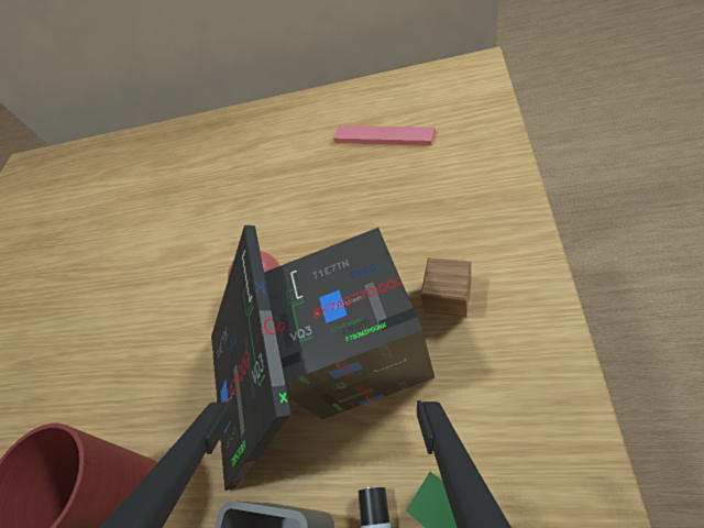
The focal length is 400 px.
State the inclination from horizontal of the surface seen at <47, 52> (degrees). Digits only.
90
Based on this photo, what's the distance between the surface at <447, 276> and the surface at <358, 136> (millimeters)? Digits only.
249
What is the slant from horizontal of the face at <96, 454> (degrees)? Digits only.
83
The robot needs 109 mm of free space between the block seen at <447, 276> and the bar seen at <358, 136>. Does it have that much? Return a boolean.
True
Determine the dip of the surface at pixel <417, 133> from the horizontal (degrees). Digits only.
0
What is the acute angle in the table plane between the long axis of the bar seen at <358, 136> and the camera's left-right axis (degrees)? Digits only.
18
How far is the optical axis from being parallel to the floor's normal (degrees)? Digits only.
35
